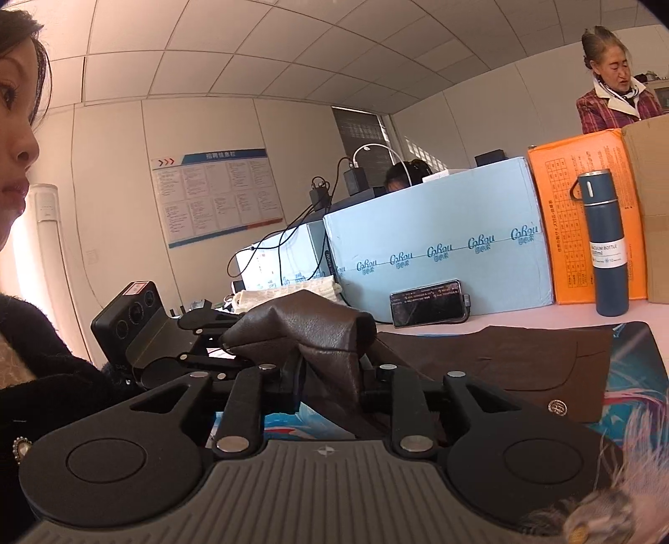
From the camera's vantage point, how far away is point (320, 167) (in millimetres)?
3393

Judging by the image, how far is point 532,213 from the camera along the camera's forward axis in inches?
18.25

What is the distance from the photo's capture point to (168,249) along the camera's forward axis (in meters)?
2.298

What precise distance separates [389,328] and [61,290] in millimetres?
1887

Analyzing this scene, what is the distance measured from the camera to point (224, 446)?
5.5 centimetres

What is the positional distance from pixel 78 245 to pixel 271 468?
100.83 inches

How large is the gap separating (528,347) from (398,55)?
333.8cm

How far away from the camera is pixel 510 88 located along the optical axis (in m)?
2.906

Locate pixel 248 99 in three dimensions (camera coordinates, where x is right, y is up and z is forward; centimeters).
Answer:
(-79.1, 189.9, 285.7)

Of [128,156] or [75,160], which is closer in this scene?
[75,160]

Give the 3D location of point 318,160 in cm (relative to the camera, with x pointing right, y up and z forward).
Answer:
(-5.7, 134.3, 339.2)

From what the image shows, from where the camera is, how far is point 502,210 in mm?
497

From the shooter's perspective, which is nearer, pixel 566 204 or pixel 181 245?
pixel 566 204

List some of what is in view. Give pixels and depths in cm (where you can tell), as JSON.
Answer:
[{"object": "printed mat", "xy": [640, 377]}, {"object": "pale blue box", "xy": [439, 251], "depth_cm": 59.3}, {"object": "blue vacuum bottle", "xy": [606, 247]}, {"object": "orange box", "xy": [560, 218], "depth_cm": 42.6}, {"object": "phone", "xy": [429, 304], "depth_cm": 61.6}, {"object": "tabletop", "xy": [544, 312], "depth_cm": 46.4}]

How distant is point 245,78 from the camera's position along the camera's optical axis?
8.111 ft

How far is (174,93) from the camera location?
2.270 meters

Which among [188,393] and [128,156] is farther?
[128,156]

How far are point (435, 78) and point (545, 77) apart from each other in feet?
4.889
